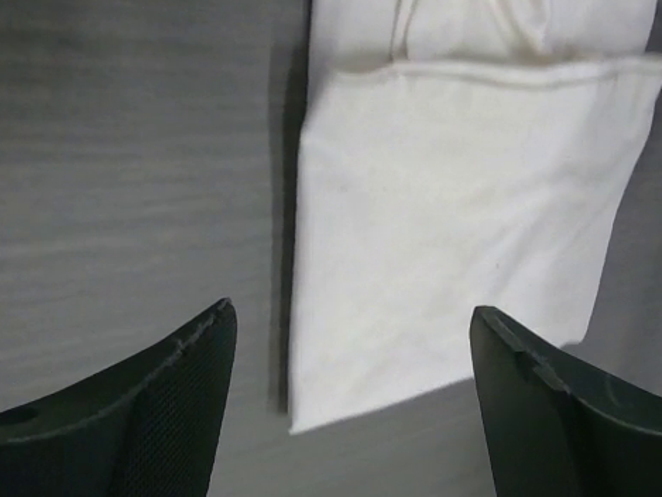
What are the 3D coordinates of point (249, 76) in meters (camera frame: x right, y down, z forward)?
(-0.036, -0.075, 0.245)

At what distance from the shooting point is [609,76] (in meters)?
0.325

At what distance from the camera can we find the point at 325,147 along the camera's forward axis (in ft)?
0.878

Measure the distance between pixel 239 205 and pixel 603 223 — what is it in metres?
0.266

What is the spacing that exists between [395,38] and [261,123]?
0.250 ft

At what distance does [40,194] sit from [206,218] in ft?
0.226

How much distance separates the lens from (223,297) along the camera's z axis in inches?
11.27

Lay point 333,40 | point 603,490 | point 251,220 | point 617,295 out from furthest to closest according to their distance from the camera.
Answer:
point 617,295, point 251,220, point 333,40, point 603,490

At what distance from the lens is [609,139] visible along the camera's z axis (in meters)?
0.352

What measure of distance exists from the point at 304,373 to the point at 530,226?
0.175 m

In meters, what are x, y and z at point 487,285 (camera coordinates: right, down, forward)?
(0.104, 0.025, 0.362)

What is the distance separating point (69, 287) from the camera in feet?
0.815

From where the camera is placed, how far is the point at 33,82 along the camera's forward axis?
21.0cm

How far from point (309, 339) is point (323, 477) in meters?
0.133

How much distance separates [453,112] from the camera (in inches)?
11.44

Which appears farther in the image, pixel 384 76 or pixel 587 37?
pixel 587 37

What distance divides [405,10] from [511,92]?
0.264ft

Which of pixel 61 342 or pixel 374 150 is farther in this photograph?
pixel 374 150

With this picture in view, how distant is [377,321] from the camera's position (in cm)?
33.0

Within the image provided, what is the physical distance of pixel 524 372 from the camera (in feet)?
0.319

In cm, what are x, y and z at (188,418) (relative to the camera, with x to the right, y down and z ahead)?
(-2.7, 3.2, 10.7)

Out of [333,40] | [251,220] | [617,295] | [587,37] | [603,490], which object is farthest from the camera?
[617,295]
